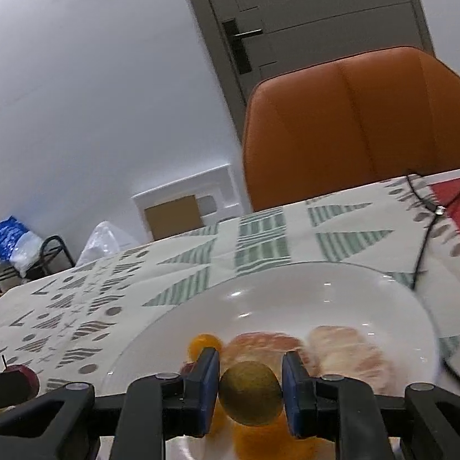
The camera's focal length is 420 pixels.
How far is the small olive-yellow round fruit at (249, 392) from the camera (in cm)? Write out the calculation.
Physical size ≈ 2.0 cm
Endpoints: (248, 360), (252, 427)
Size in pixels = sqrt((252 - 248)^2 + (427 - 360)^2) = 67 px
Distance = focal length * physical size / size in pixels = 420 * 2.0 / 67 = 12.5 cm
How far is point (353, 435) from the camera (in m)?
0.070
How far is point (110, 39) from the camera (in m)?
1.496
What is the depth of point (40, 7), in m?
1.419
